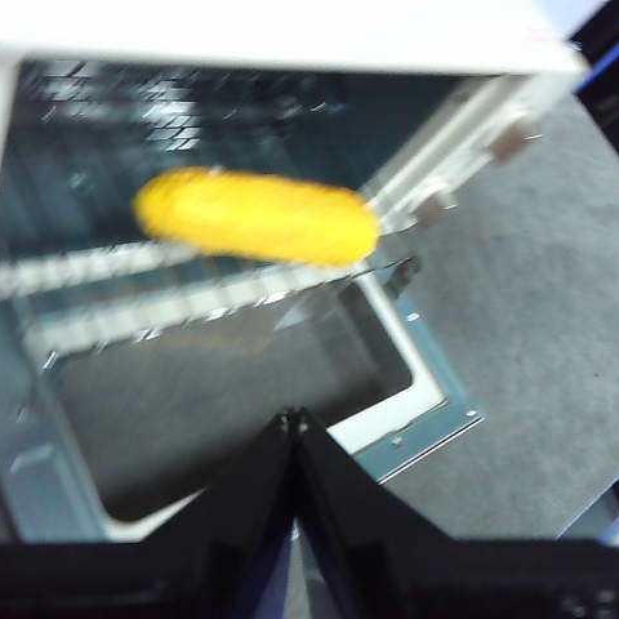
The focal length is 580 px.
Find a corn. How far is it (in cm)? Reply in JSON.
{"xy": [241, 213], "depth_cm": 29.7}
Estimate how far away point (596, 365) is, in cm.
58.6
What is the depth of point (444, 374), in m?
0.405
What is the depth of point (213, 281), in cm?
37.5
